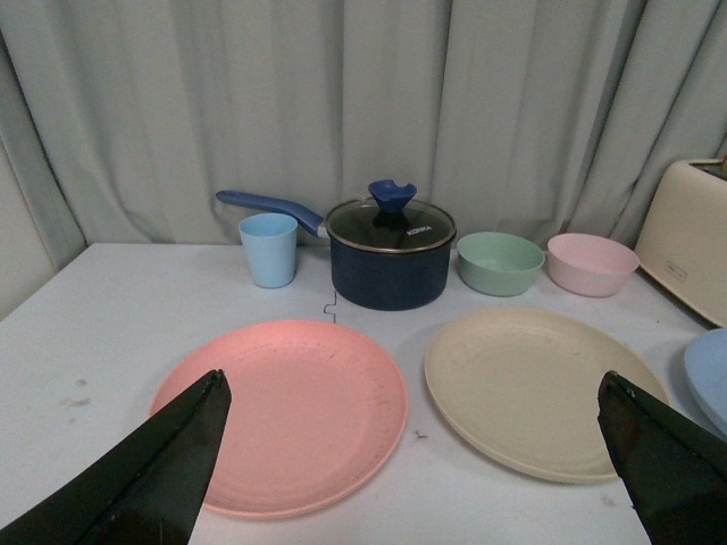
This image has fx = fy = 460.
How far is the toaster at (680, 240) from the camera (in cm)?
60.9
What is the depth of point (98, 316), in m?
0.56
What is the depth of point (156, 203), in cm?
66.4
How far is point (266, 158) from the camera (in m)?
0.61
